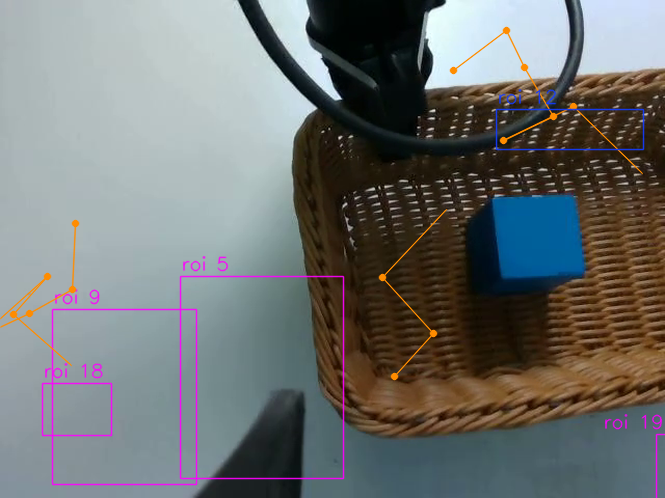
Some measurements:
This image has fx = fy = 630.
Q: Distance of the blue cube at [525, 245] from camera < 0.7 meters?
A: Yes.
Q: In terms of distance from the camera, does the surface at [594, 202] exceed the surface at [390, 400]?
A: Yes.
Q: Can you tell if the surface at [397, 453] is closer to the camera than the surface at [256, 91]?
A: Yes.
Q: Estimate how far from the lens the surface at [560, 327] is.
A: 0.432 meters.
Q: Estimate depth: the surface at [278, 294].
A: 0.436 meters.
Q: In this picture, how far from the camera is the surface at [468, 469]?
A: 0.410 meters.
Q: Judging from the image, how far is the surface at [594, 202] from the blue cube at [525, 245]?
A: 0.112 meters.
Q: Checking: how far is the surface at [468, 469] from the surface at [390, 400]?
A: 0.102 meters.
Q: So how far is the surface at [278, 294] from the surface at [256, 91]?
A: 0.162 meters.
